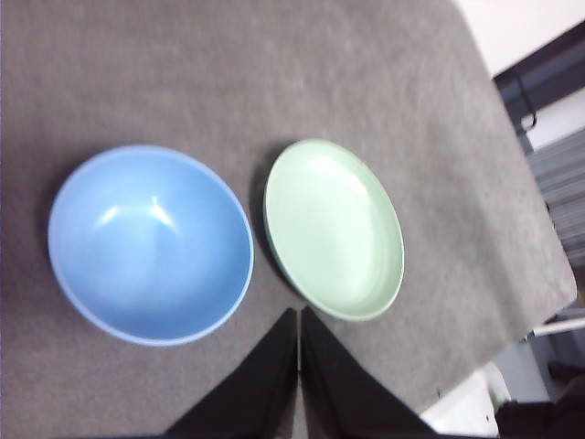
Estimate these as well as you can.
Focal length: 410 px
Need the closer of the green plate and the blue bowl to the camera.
the blue bowl
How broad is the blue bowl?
0.139 m
